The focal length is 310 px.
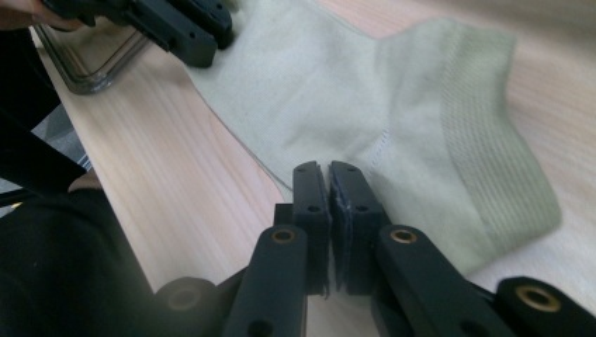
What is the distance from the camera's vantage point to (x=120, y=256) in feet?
0.69

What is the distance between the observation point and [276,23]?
164 millimetres

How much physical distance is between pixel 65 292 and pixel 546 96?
10.20 inches

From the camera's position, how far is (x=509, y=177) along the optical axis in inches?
3.84

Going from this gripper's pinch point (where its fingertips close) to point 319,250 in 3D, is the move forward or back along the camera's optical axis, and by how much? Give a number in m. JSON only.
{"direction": "back", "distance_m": 0.038}

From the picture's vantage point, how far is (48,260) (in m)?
0.20

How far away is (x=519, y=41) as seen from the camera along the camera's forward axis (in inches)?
4.48

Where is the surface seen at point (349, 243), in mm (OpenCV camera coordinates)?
(13, 18, 74)

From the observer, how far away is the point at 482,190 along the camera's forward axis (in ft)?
0.33

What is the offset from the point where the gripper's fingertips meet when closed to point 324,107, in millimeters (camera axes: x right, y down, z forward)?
(3, -33, 20)

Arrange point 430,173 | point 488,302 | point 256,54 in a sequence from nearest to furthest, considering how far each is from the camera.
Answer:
1. point 488,302
2. point 430,173
3. point 256,54

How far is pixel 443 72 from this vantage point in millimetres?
118

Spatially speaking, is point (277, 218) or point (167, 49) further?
point (167, 49)

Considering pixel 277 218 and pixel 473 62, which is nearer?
pixel 277 218

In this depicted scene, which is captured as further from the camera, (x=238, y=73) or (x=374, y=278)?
(x=238, y=73)

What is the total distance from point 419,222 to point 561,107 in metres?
0.06

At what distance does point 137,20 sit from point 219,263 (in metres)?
0.12

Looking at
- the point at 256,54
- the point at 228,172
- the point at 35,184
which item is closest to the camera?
the point at 228,172

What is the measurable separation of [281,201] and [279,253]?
6.1 centimetres

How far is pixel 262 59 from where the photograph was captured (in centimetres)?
15.8

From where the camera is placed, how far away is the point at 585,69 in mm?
102

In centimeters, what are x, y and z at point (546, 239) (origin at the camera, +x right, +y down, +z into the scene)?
(7.2, 2.1, 8.8)

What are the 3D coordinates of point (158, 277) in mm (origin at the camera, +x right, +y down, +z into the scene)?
(-60, 48, 132)

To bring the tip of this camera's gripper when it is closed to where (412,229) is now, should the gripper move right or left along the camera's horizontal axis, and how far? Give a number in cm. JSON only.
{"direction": "right", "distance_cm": 1.8}

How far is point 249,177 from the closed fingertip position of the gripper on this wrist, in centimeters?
3.7

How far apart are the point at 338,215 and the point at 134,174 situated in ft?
0.42

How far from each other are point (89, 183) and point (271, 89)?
0.794 feet
